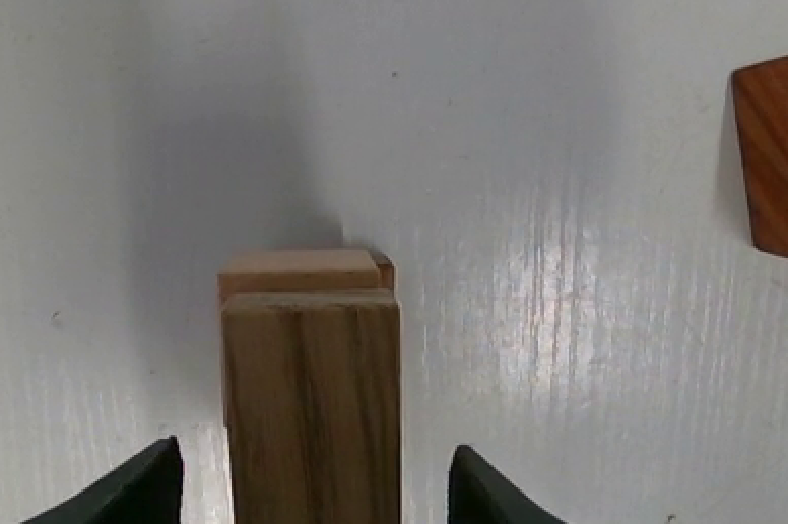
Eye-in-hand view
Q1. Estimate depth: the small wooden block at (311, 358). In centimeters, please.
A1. Its depth is about 12.9 cm.

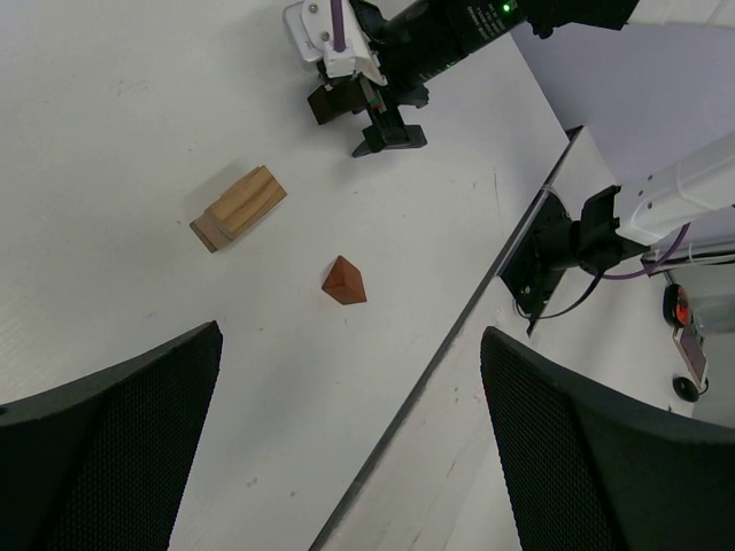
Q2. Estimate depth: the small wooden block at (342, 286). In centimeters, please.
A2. Its depth is about 41.0 cm.

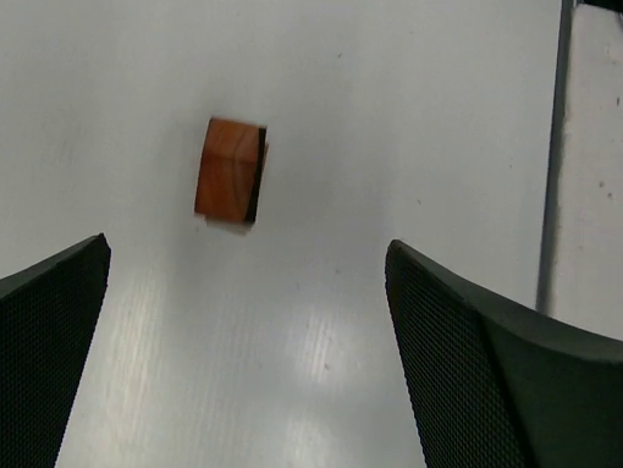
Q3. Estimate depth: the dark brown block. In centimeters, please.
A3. Its depth is about 26.6 cm.

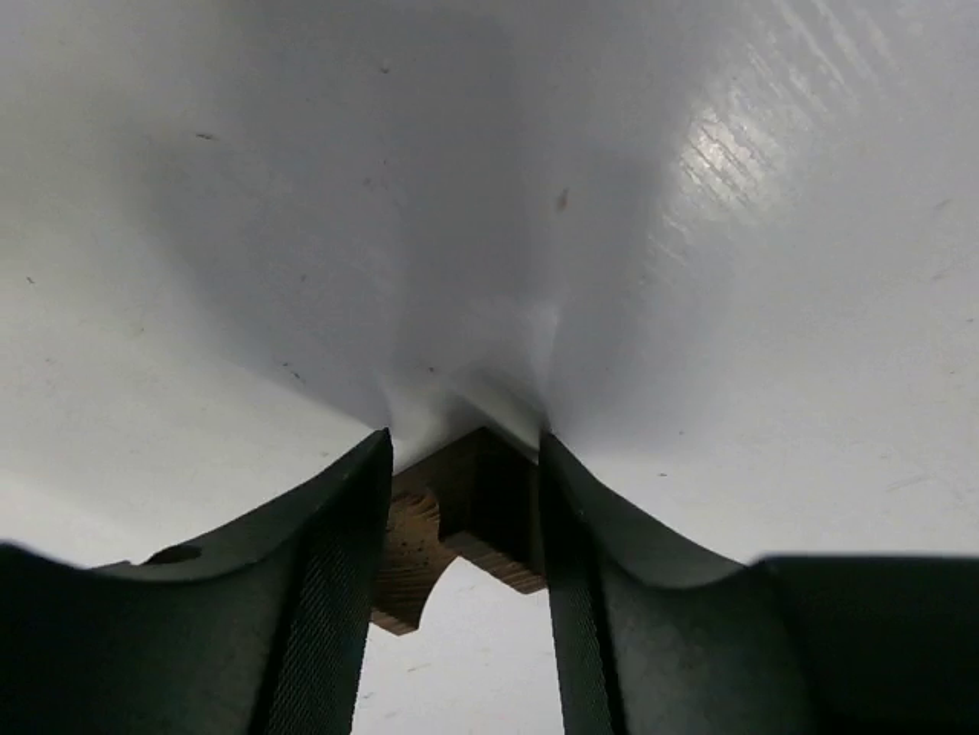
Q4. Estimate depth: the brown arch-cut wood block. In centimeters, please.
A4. Its depth is about 13.3 cm.

